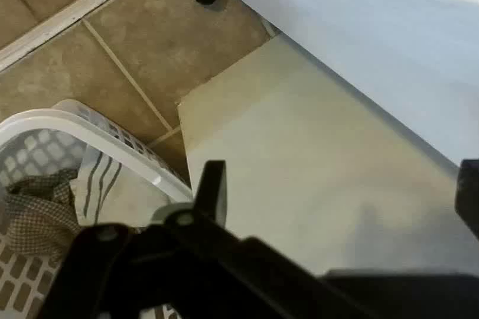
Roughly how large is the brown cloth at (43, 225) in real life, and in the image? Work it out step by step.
Physical span ≈ 16.4 cm
Endpoints: (40, 176), (45, 256)
Apparent span = √((45 − 40)² + (256 − 176)²) = 80 px
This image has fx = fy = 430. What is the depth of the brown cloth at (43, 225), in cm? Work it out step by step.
Depth = focal length × physical span / apparent span = 430 × 16.4 / 80 = 88.1 cm
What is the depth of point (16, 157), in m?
0.88
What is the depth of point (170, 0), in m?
0.87
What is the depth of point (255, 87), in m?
0.79
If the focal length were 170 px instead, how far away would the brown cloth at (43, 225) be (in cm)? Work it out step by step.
Depth = focal length × physical span / apparent span = 170 × 16.4 / 80 = 34.8 cm
